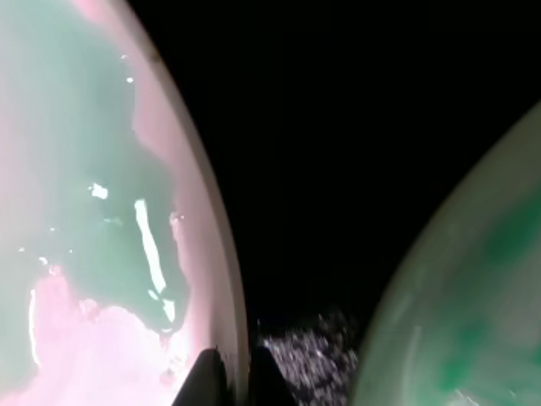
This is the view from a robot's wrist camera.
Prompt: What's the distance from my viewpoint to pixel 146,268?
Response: 9.4 cm

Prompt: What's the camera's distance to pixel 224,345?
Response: 9.1 cm

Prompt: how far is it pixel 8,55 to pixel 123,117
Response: 2.3 cm

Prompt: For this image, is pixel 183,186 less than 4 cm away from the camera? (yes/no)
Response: no

